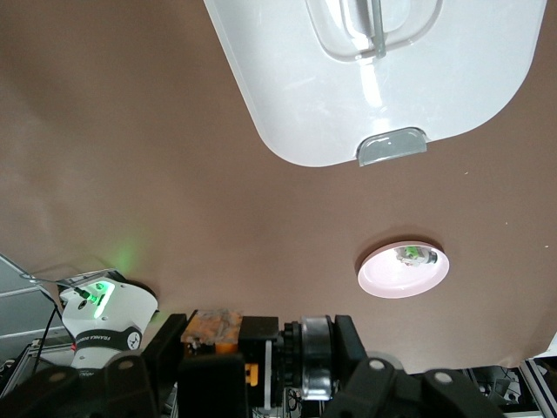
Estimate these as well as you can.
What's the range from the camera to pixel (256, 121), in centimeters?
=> 30.9
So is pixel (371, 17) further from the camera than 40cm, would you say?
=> nope
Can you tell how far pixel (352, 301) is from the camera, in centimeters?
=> 80.9
